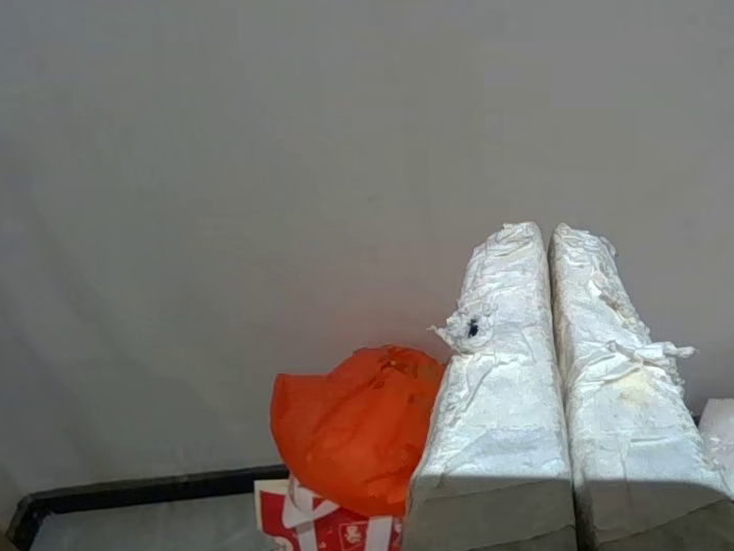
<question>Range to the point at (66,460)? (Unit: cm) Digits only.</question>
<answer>101.3</answer>
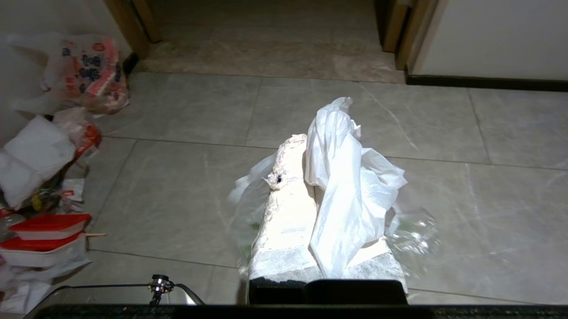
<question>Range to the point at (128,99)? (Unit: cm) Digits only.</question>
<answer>115.5</answer>
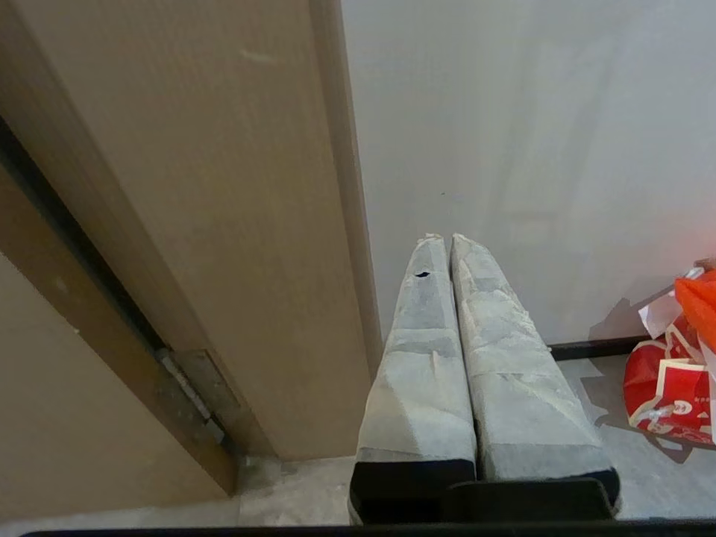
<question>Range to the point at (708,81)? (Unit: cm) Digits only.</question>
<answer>51.2</answer>
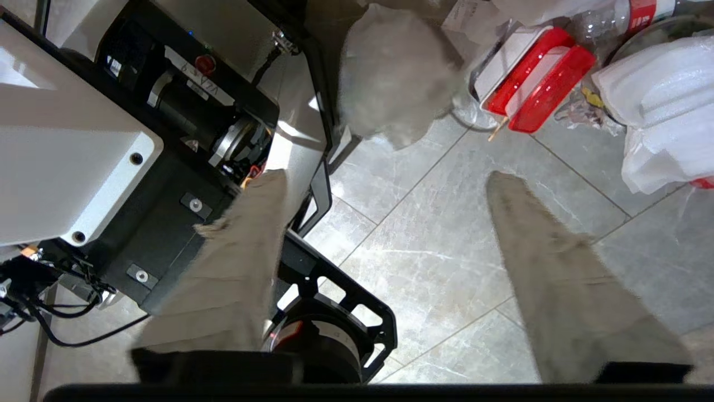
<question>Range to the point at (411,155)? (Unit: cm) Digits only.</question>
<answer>81.0</answer>
